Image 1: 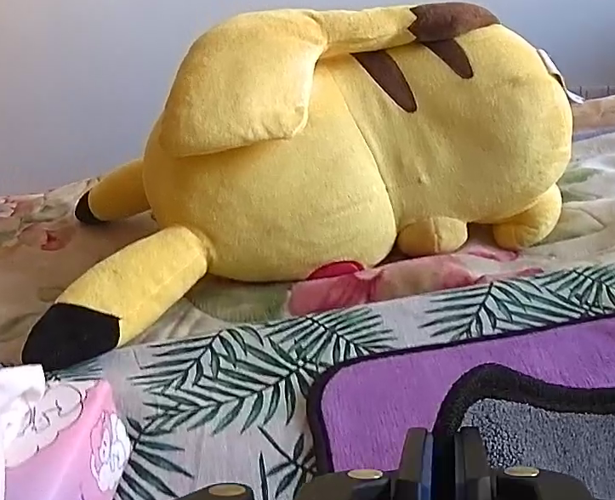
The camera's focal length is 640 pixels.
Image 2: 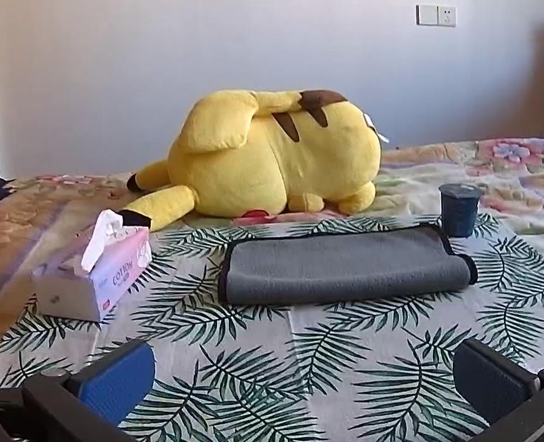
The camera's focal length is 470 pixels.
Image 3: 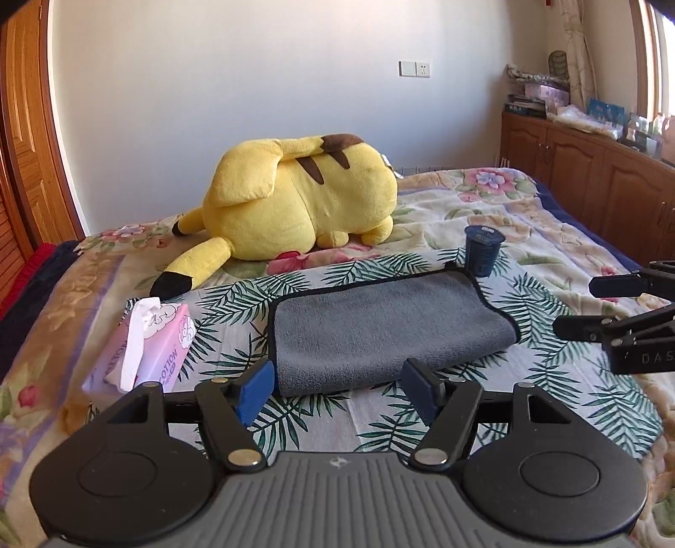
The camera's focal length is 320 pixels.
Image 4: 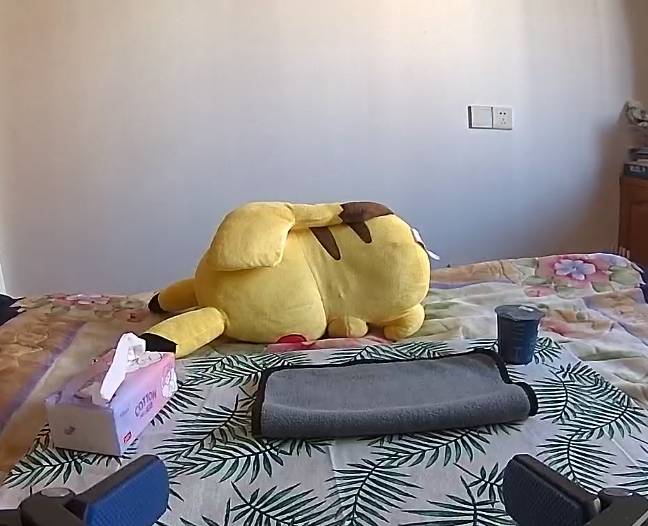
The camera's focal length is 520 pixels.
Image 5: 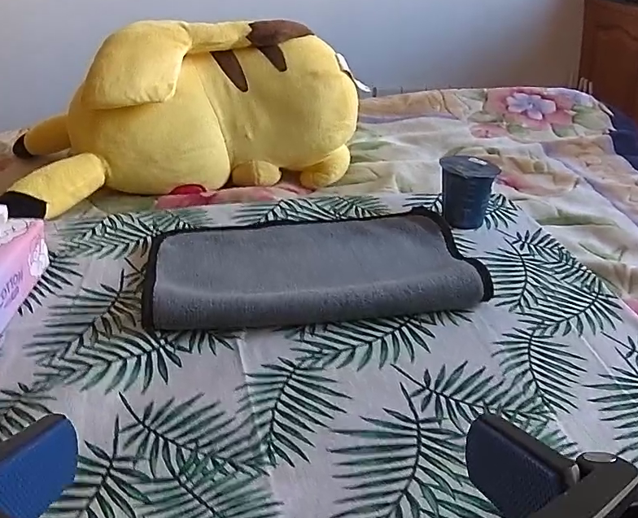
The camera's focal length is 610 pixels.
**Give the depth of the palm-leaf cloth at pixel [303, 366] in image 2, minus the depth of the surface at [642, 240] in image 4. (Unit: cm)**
-135.4 centimetres.

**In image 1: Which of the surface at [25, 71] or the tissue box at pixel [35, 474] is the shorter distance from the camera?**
The tissue box at pixel [35, 474].

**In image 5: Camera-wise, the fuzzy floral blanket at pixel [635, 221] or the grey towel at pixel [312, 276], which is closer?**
The grey towel.

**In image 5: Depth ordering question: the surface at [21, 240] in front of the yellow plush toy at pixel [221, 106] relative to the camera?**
Yes.

